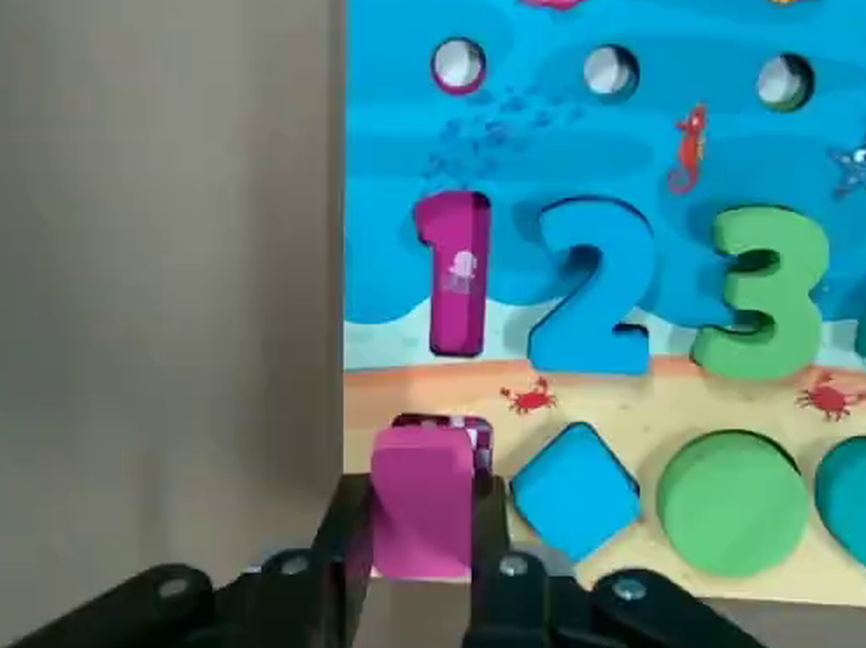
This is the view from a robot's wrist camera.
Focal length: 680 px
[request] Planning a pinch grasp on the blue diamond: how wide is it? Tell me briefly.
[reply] About 1.1 inches, judging by the image.
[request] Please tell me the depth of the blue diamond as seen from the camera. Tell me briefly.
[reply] 6.7 inches.
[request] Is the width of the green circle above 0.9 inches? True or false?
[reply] True.
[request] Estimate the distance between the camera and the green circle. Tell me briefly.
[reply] The green circle sits about 6.7 inches away.
